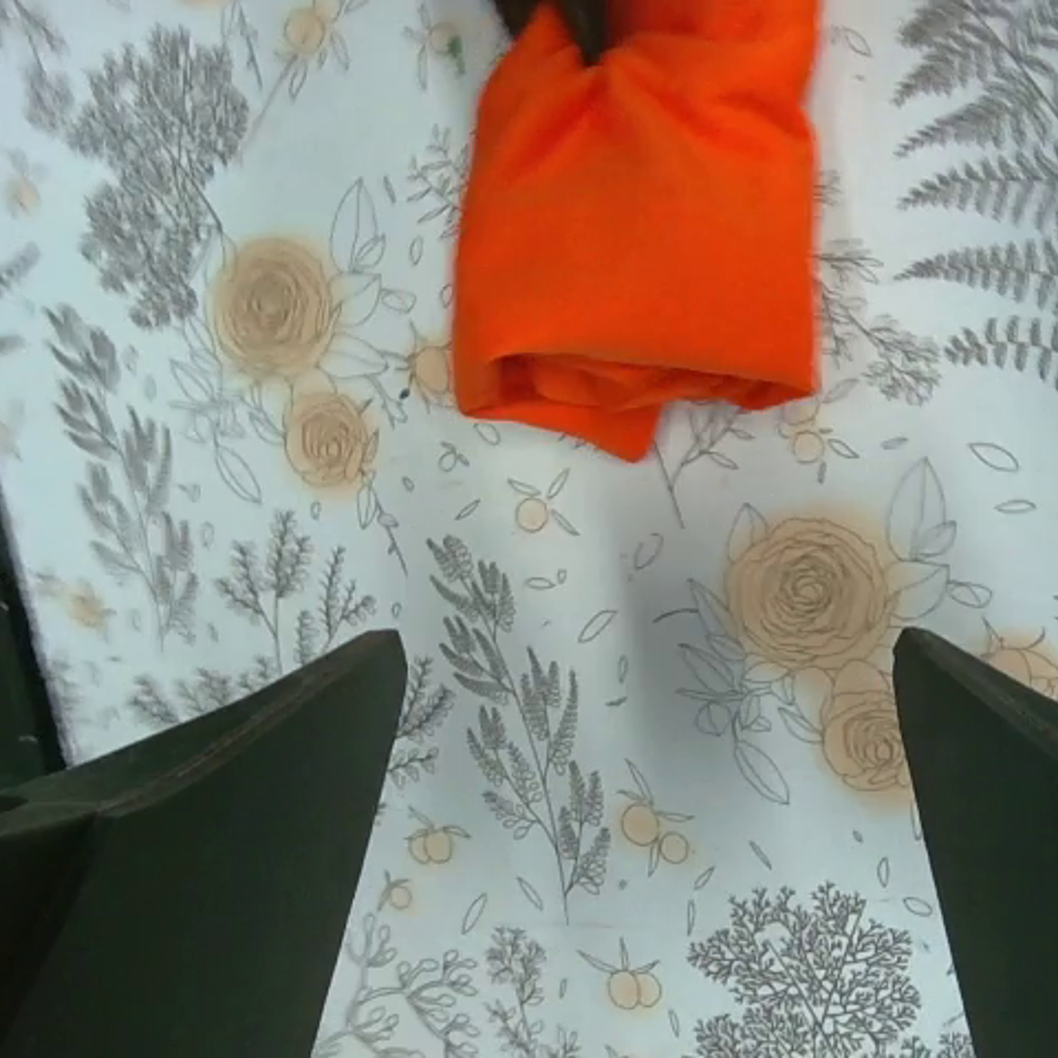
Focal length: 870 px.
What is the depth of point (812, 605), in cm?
22.4
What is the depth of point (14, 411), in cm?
26.6
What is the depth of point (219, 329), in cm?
25.2
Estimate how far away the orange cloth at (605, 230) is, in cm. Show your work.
Physical size ≈ 7.4 cm
Edge pixels: (461, 230), (812, 230)
Size in the image = 812 - 461 = 351 px
Depth = focal length · physical size / size in the image = 870 · 7.4 / 351 = 18.3 cm
